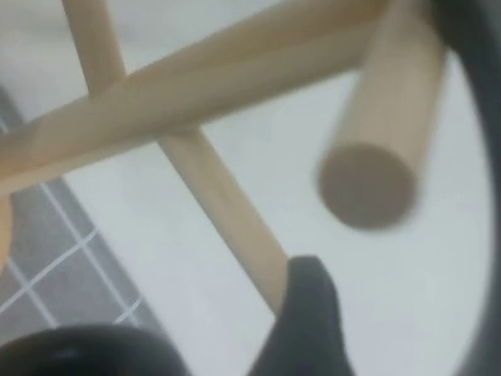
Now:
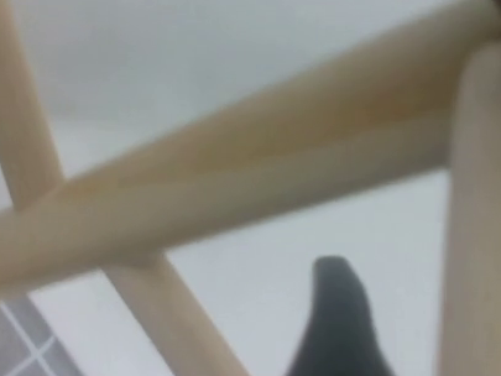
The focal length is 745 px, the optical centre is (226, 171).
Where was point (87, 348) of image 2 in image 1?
[124, 240]
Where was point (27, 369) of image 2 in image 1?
[74, 254]
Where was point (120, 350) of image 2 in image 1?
[152, 243]
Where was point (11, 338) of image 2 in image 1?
[61, 228]
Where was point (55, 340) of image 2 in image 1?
[96, 233]
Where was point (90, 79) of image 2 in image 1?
[133, 6]
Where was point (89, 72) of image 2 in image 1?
[132, 0]
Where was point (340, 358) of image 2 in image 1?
on the gripper
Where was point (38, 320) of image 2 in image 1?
[83, 216]
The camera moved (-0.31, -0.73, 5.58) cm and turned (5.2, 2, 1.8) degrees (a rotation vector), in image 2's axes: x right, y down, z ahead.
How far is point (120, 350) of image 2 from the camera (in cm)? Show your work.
In image 1: (152, 243)
Lens distortion: small
With the camera's turn undone = (152, 243) rotated by (-5.2, -2, -1.8) degrees = (128, 315)
Parallax in y = 315 - 350 = -35 px
Pixels from centre = 315 - 171 = 144 px
Depth = (focal length * move down - pixels from centre * move ahead) / parallax = (745 * (-0.73) - 144 * 5.58) / (-35) = (-543.85 - 803.52) / (-35) = -1347.37 / (-35) = 38.5 cm
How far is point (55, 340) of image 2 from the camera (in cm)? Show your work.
In image 1: (96, 233)
Lens distortion: small
With the camera's turn undone = (96, 233) rotated by (-5.2, -2, -1.8) degrees = (70, 307)
Parallax in y = 307 - 340 = -33 px
Pixels from centre = 307 - 171 = 136 px
Depth = (focal length * move down - pixels from centre * move ahead) / parallax = (745 * (-0.73) - 136 * 5.58) / (-33) = (-543.85 - 758.88) / (-33) = -1302.73 / (-33) = 39.5 cm
